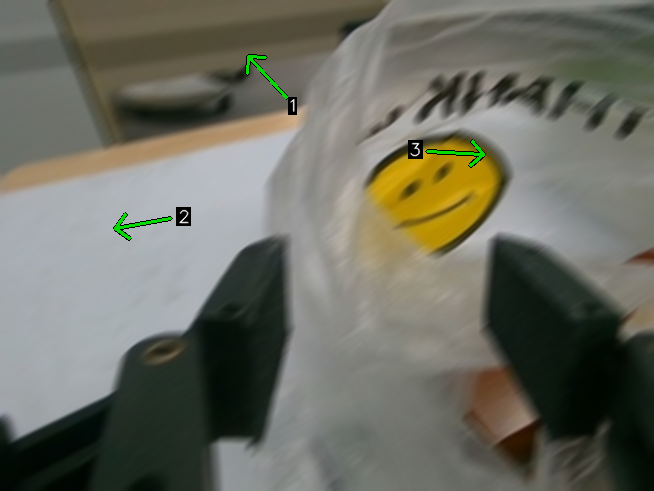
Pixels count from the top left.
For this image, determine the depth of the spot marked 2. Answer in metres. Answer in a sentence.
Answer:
The image puts the spot marked 2 at a depth of 0.343 m.
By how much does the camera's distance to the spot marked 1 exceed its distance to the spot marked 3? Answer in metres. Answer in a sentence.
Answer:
From the viewpoint, the spot marked 1 is farther than the spot marked 3 by approximately 1.162 m.
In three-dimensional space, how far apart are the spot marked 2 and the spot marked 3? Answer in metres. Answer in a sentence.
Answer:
The actual distance between the spot marked 2 and the spot marked 3 is close to 0.270 m.
